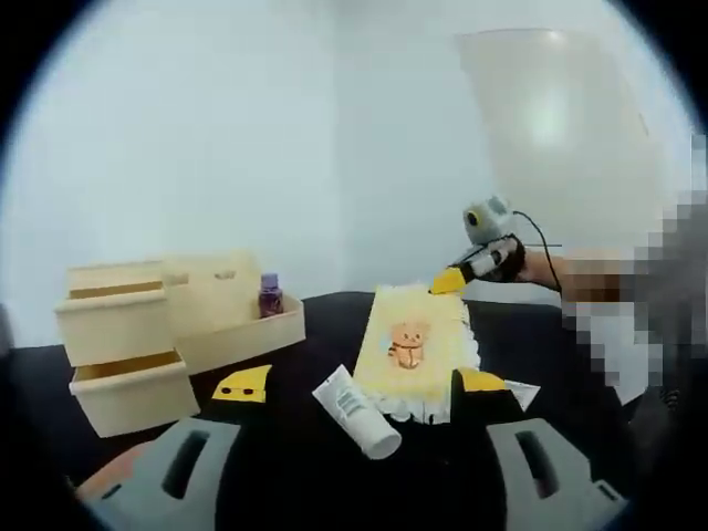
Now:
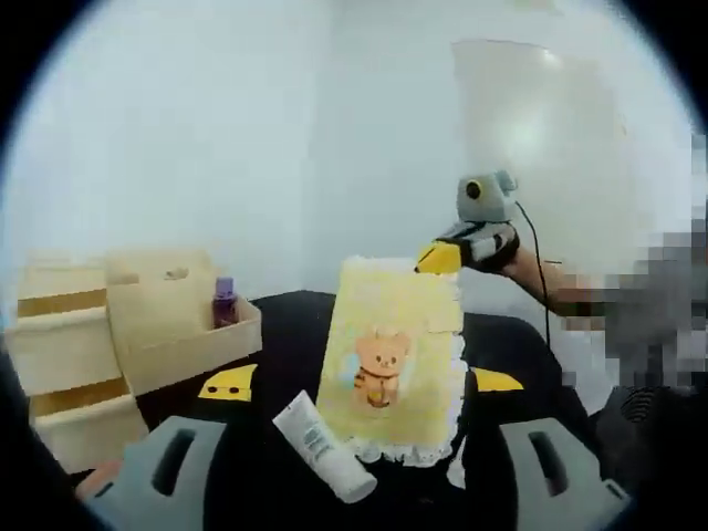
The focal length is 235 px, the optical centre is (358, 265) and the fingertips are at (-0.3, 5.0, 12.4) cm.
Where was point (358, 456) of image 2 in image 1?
[389, 414]
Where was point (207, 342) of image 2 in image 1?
[253, 330]
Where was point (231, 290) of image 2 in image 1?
[276, 285]
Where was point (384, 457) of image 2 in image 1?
[413, 418]
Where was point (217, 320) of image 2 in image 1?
[263, 311]
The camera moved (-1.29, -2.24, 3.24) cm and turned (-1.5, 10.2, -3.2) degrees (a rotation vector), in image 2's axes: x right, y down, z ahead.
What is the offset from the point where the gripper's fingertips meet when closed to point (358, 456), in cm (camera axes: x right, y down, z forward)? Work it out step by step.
In image 1: (389, 414)
Lens distortion: too large to triangulate
Depth by eye ≈ 13.3 cm
Right of the camera ≈ 0.0 cm
Down from the camera ≈ 14.3 cm
Offset = (right, down, depth) - fingertips = (0.0, 14.3, 13.3) - (-0.3, 5.0, 12.4) = (0.3, 9.3, 0.9) cm
Between the fingers? no
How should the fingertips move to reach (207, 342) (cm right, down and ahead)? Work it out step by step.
In image 1: (253, 330)
Lens distortion: too large to triangulate
Depth by eye ≈ 23.3 cm
Right of the camera ≈ -18.6 cm
Down from the camera ≈ 9.4 cm
Offset = (right, down, depth) - fingertips = (-18.6, 9.4, 23.3) - (-0.3, 5.0, 12.4) = (-18.3, 4.4, 10.9) cm
Between the fingers? no
